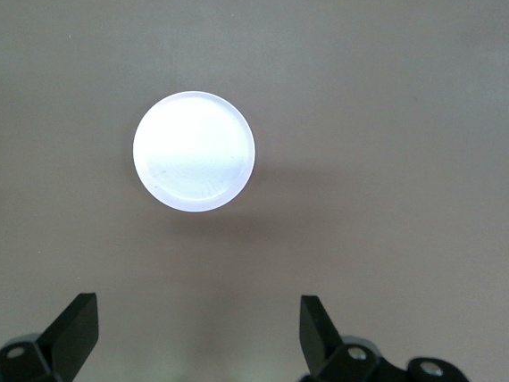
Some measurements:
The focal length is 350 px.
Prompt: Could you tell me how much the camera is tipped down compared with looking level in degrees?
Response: Approx. 75°

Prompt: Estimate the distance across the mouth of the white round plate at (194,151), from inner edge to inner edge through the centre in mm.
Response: Approx. 173 mm

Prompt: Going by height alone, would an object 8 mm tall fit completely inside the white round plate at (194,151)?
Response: Yes

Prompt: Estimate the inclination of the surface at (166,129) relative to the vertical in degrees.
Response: Approx. 86°

